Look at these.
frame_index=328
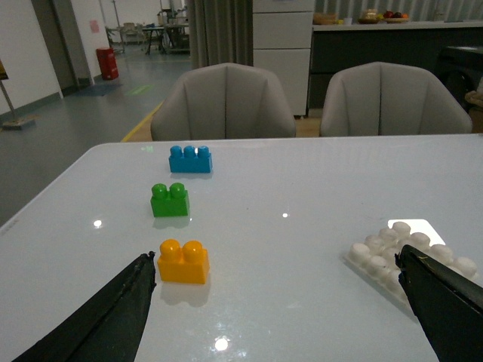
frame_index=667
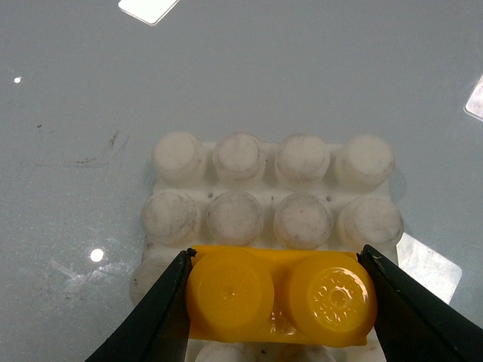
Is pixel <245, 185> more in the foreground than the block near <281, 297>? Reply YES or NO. NO
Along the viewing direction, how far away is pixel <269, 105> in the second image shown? Roughly 192mm
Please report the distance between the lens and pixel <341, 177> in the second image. Roughly 149mm
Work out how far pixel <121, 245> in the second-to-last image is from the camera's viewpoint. Roughly 499mm
